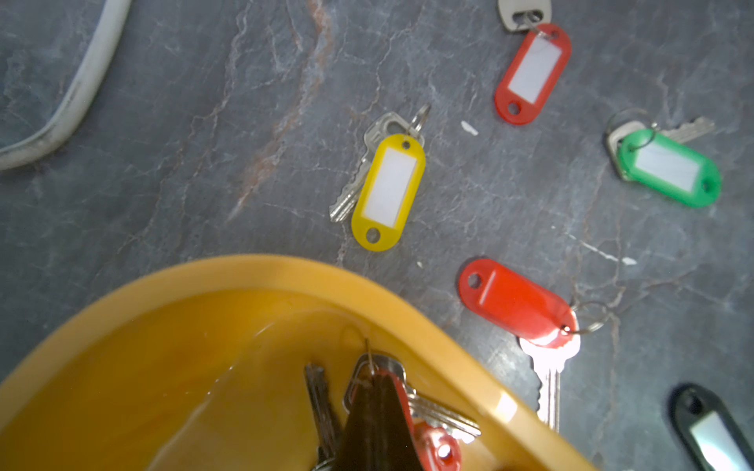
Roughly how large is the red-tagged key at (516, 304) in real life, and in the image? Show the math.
Real size: about 4.5 cm
Edge pixels: (461, 274), (562, 329)
Size in the image = sqrt((562 - 461)^2 + (329 - 274)^2) = 115 px
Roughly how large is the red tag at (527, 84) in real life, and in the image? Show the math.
Real size: about 5.1 cm
Edge pixels: (507, 121), (559, 27)
Size in the image = sqrt((559 - 507)^2 + (121 - 27)^2) = 107 px
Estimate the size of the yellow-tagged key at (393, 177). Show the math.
Real size: about 4.9 cm
Edge pixels: (368, 249), (409, 136)
Size in the image = sqrt((409 - 368)^2 + (249 - 136)^2) = 120 px
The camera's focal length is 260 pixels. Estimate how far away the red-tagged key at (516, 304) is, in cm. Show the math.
Depth = focal length * real size / size in the image = 260 * 4.5 / 115 = 10.2 cm
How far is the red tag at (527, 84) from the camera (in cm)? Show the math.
Depth = focal length * real size / size in the image = 260 * 5.1 / 107 = 12.4 cm
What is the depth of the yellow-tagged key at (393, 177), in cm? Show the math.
Depth = focal length * real size / size in the image = 260 * 4.9 / 120 = 10.6 cm
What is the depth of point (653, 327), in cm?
11.4
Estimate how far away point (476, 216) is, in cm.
11.7
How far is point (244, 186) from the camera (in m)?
0.12
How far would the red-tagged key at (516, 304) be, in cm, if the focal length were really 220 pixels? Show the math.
Depth = focal length * real size / size in the image = 220 * 4.5 / 115 = 8.6 cm
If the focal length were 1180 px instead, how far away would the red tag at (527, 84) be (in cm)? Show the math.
Depth = focal length * real size / size in the image = 1180 * 5.1 / 107 = 56.2 cm
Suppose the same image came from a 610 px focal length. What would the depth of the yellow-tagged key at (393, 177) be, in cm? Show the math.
Depth = focal length * real size / size in the image = 610 * 4.9 / 120 = 24.9 cm
